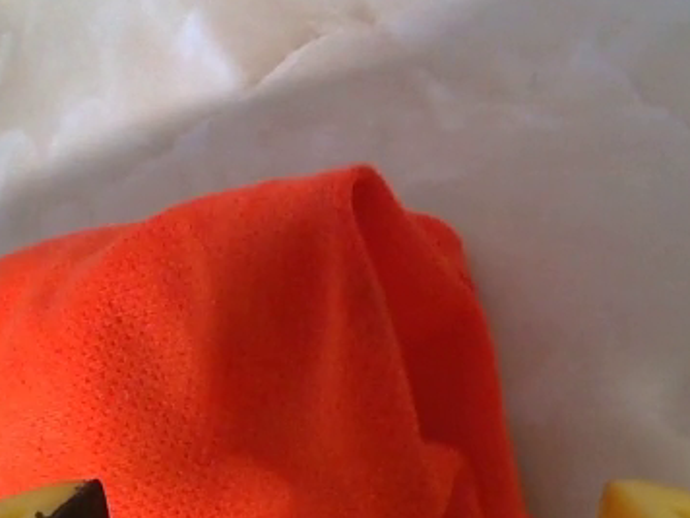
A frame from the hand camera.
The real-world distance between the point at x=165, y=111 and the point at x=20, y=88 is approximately 6cm.
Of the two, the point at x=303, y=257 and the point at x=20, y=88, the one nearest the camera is the point at x=303, y=257.
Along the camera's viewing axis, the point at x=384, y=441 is 10cm out.
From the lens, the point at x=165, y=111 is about 17cm away.
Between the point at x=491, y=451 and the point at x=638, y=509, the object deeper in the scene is the point at x=491, y=451.
